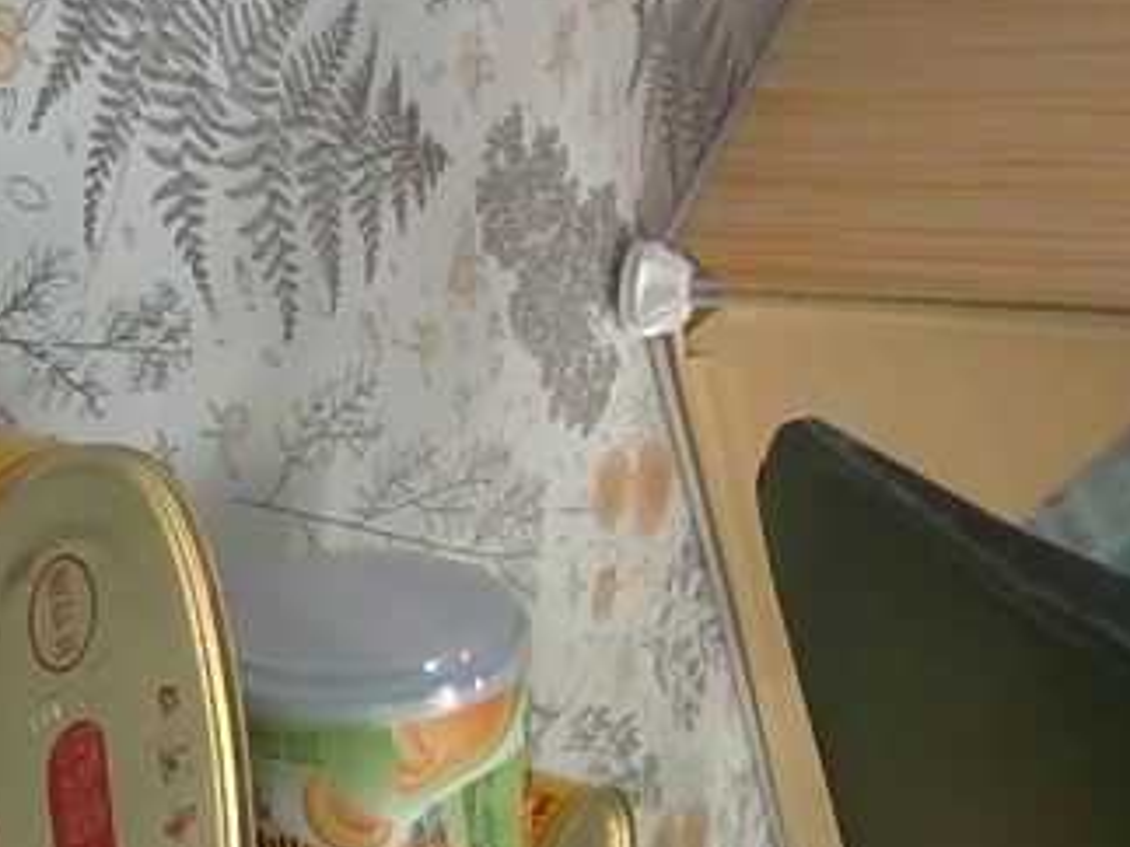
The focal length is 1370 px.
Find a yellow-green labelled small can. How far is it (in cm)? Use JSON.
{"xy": [383, 659], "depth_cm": 26.9}
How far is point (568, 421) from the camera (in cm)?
46.8
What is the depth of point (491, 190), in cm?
41.5
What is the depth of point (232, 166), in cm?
31.3
